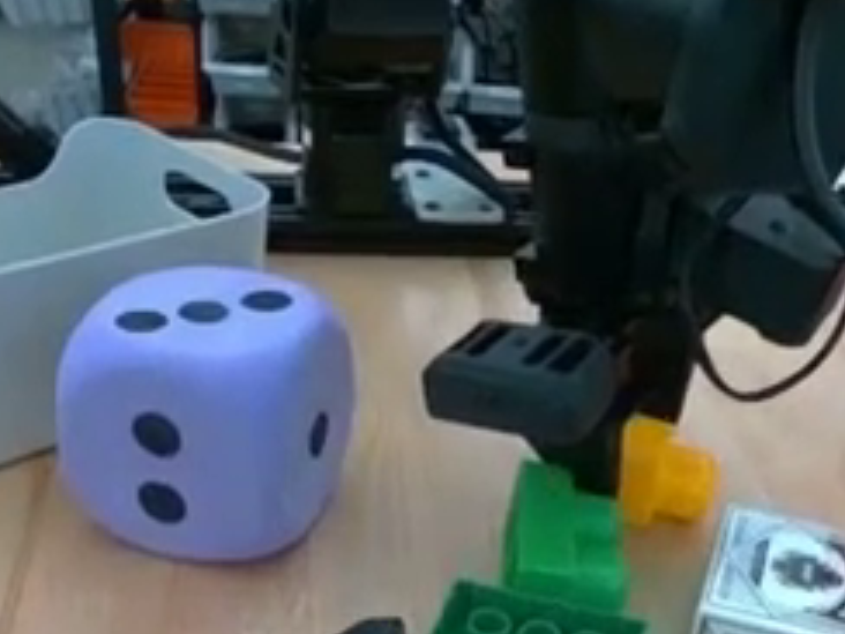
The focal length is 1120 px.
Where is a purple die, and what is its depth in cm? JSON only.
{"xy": [202, 389], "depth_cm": 35.3}
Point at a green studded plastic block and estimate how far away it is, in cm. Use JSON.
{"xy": [566, 524], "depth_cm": 38.0}
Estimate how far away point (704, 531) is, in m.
0.438
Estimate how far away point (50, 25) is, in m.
2.397
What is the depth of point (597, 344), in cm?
34.7
